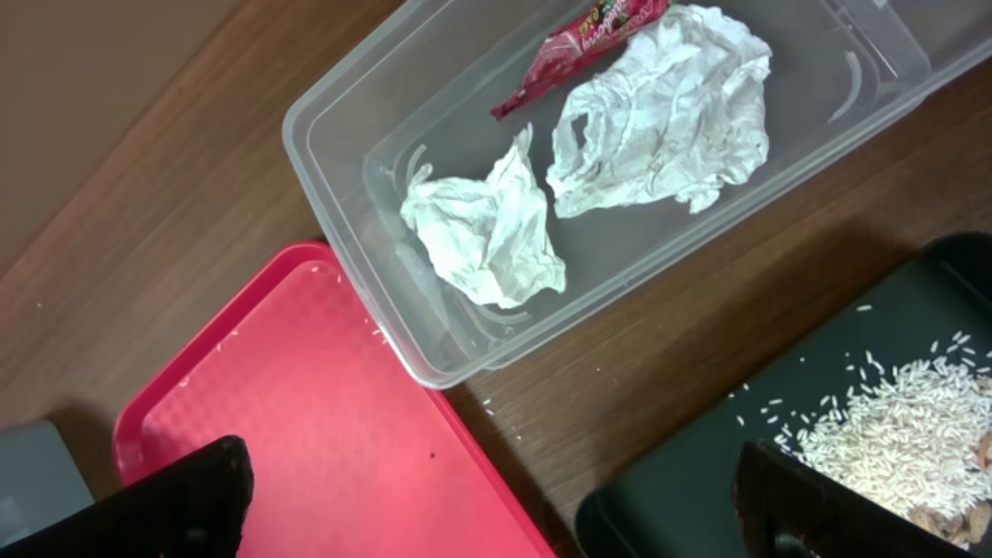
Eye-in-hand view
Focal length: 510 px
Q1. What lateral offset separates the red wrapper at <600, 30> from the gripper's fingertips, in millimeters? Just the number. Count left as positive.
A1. -66

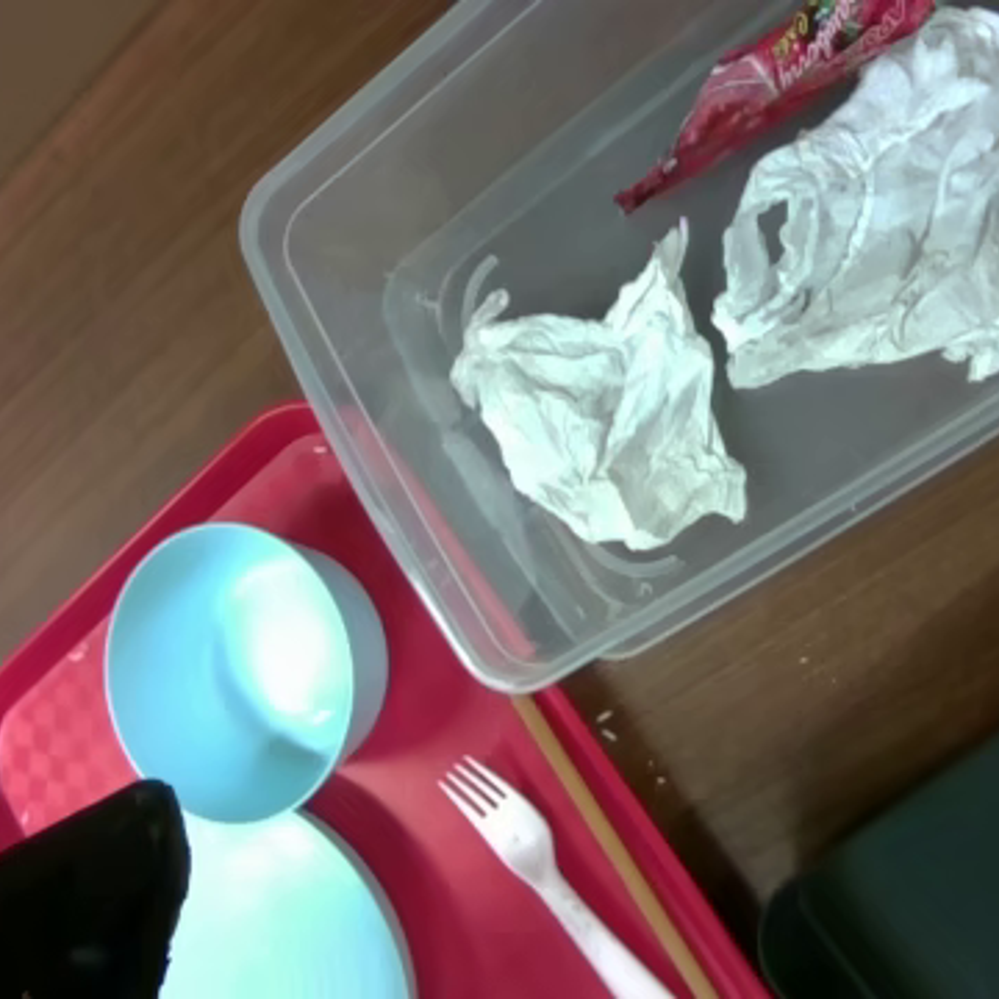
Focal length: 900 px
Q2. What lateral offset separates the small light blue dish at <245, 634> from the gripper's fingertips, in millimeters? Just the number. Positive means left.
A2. 167

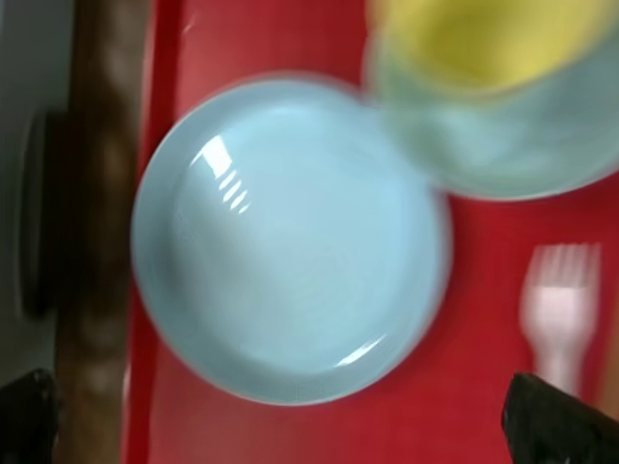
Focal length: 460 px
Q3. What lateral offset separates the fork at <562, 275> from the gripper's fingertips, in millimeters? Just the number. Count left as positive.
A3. -142

